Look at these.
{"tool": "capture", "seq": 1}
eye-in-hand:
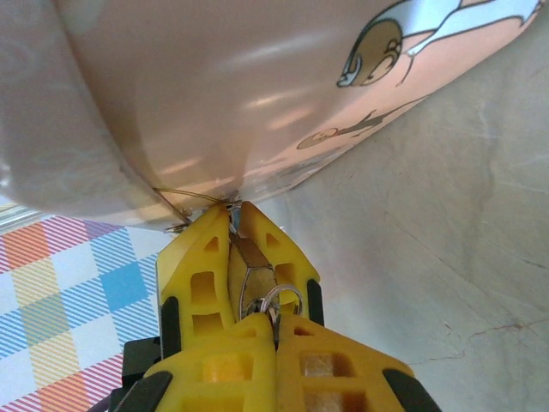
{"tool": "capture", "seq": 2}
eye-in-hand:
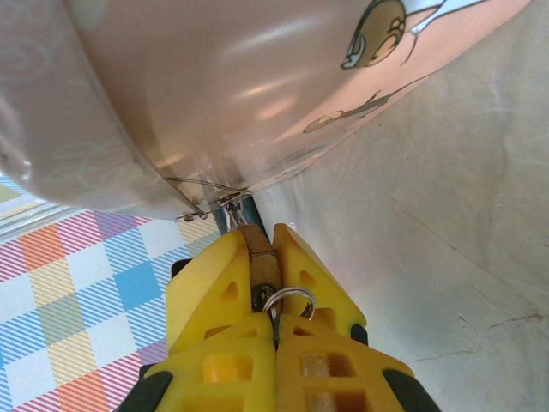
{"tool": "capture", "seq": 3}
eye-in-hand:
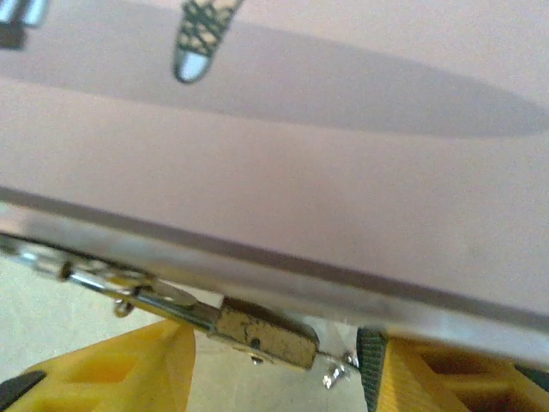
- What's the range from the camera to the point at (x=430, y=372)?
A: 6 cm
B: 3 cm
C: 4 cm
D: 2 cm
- A
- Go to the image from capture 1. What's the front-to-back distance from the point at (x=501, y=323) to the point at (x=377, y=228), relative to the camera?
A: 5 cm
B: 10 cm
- A
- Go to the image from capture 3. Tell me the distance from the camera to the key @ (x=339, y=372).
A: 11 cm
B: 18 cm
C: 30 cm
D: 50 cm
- A
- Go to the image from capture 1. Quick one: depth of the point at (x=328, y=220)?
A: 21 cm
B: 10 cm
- A
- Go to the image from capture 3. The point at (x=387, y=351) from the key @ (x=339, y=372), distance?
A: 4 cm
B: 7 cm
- A
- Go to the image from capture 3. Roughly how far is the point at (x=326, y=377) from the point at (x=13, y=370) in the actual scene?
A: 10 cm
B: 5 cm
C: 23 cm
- A
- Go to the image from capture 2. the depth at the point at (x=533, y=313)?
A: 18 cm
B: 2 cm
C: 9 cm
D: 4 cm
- C
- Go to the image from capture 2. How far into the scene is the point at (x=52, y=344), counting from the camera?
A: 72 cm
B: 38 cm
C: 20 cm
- A
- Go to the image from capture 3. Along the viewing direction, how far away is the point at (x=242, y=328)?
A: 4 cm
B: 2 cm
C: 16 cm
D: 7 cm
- D
